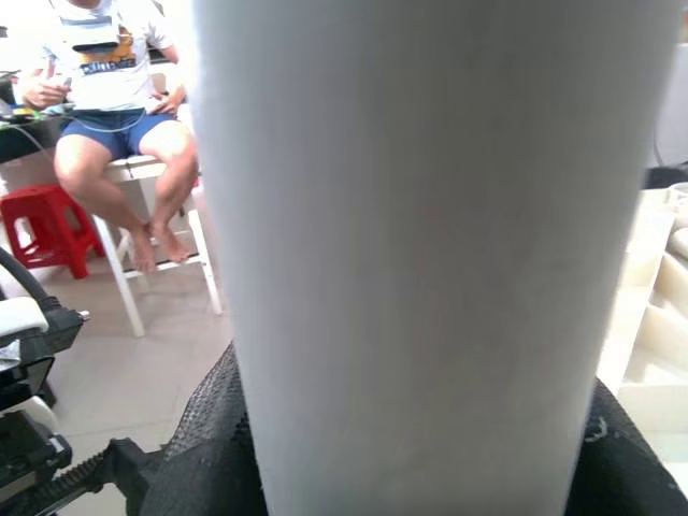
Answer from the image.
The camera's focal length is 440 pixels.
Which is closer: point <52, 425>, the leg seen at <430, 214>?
Between the leg seen at <430, 214> and point <52, 425>, the nearer to the camera turns out to be the leg seen at <430, 214>.
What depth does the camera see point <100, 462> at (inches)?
The camera sees point <100, 462> at a depth of 8 in.
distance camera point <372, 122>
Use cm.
In this image, the depth of point <372, 122> is roughly 4 cm.
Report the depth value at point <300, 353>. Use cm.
Point <300, 353> lies at roughly 6 cm from the camera.
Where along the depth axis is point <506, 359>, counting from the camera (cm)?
Point <506, 359> sits 5 cm from the camera.
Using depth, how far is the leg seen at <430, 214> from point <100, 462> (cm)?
Straight-line distance, the leg seen at <430, 214> to point <100, 462>: 22 cm.
